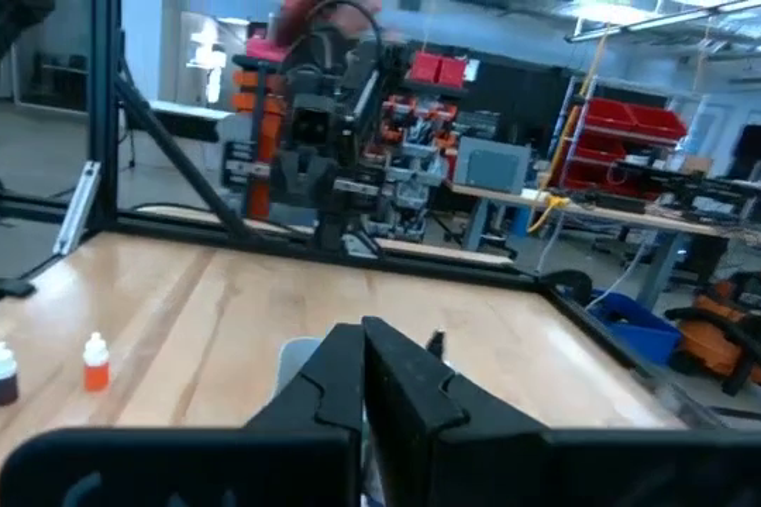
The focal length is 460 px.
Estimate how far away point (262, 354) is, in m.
0.462
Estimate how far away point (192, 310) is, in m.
0.523
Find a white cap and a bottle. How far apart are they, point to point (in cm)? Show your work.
White cap: at (2, 364), depth ≈ 33.2 cm
Bottle: at (96, 378), depth ≈ 37.2 cm
Offset in the image plane ≈ 5.4 cm
Depth offset = 37.2 − 33.2 = 4.0 cm
Total distance = √(offset in the image plane² + depth offset²) = √(5.4² + 4.0²) = 6.7 cm
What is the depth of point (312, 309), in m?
0.574
